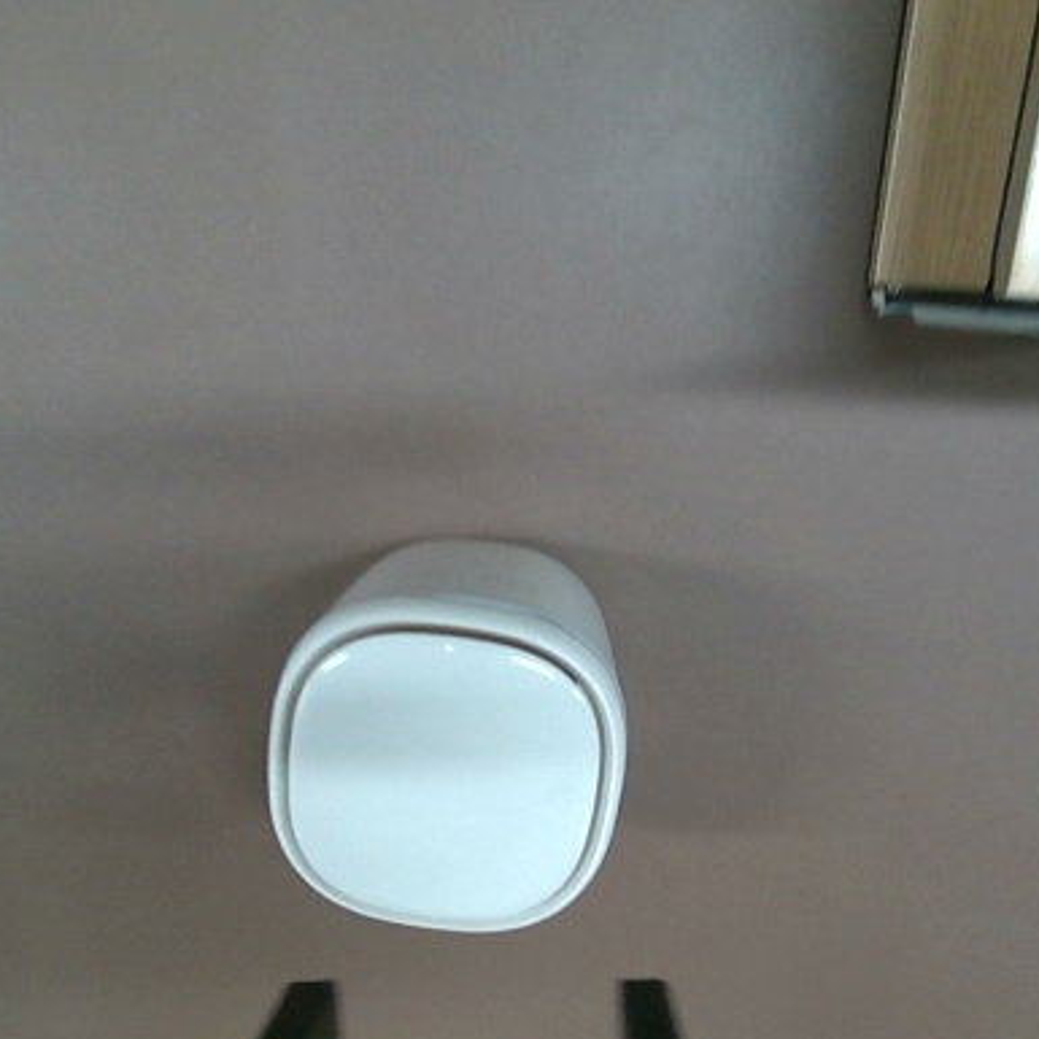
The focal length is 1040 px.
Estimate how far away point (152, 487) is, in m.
0.492
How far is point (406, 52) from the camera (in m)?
0.427
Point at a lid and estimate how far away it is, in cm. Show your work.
Pixel: (446, 754)
Edges: (282, 763), (599, 794)
Apparent span = √((599 - 282)² + (794 - 763)²) = 319 px
Real span ≈ 11.9 cm
Distance from the camera = focal length × real span / apparent span = 1040 × 11.9 / 319 = 38.8 cm
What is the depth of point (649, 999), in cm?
15.2
